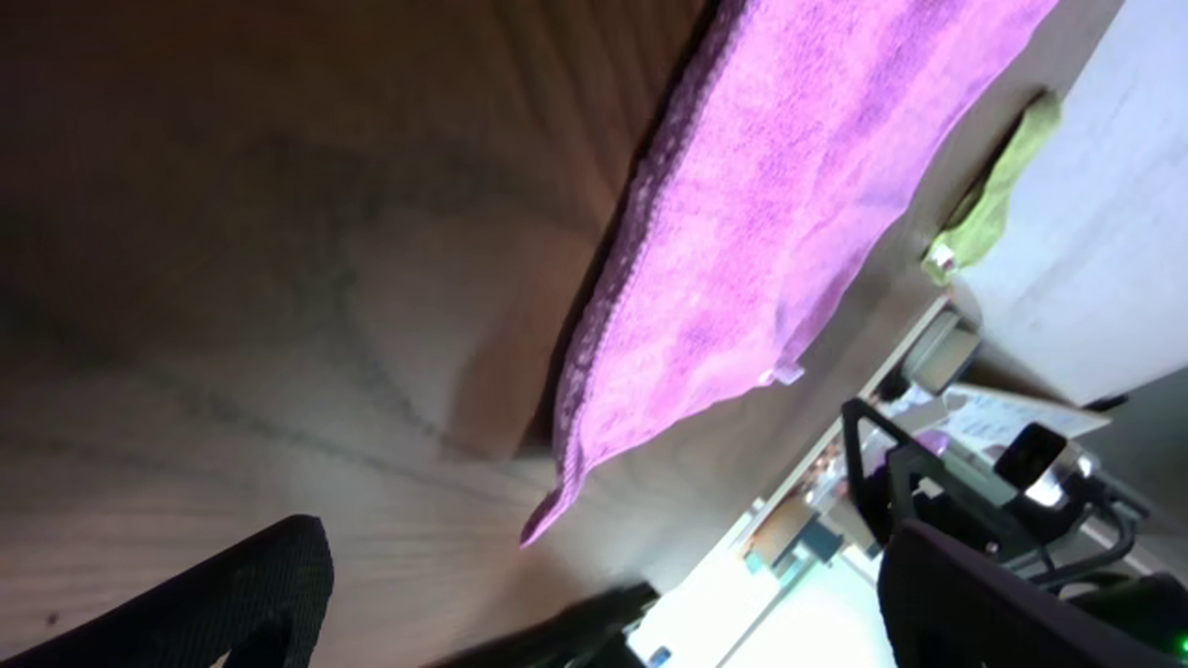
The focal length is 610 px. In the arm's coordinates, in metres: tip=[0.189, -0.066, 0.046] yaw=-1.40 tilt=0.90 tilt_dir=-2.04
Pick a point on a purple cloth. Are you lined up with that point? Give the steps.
Purple cloth: pixel (830, 84)
Where the gripper would land if it went straight down: (377, 325)
Error right in the image ≈ 0.149 m
Error up in the image ≈ -0.005 m (measured in the arm's xy plane; from this camera angle, the point appears above the landing spot)
Image right, in the arm's axes = (cos(yaw), sin(yaw)) = (cos(-1.40), sin(-1.40)) = (0.170, -0.985)
Image up, in the arm's axes = (-sin(yaw), cos(yaw)) = (0.985, 0.170)
Move = error right · image right + error up · image up = 0.149 · (0.170, -0.985) + (-0.005) · (0.985, 0.170) = (0.020, -0.148) m
Target = tip + move = (0.189, -0.066) + (0.020, -0.148) = (0.209, -0.214) m
Length of the move = √(0.020² + (-0.148)²) = 0.149 m
Lined up (within 0.02 m)? 0.149 ≥ 0.02, so no
